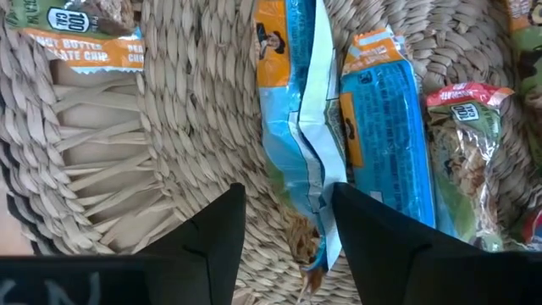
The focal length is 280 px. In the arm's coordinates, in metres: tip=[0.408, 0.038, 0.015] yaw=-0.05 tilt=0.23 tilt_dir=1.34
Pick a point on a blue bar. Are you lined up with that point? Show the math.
Blue bar: at (296, 119)
Where the gripper would land: (295, 196)
Error right in the image ≈ -0.001 m
Error up in the image ≈ 0.031 m
Image right, in the arm's axes = (cos(yaw), sin(yaw)) = (cos(-0.05), sin(-0.05)) = (0.999, -0.050)
Image up, in the arm's axes = (-sin(yaw), cos(yaw)) = (0.050, 0.999)
Move = error right × image right + error up × image up = -0.001 × (0.999, -0.050) + 0.031 × (0.050, 0.999) = (0.001, 0.031) m
Goal = tip + move = (0.408, 0.038) + (0.001, 0.031) = (0.409, 0.069) m
Length of the move = √(0.001² + 0.031²) = 0.031 m
Lined up (within 0.02 m)? 0.031 ≥ 0.02, so no
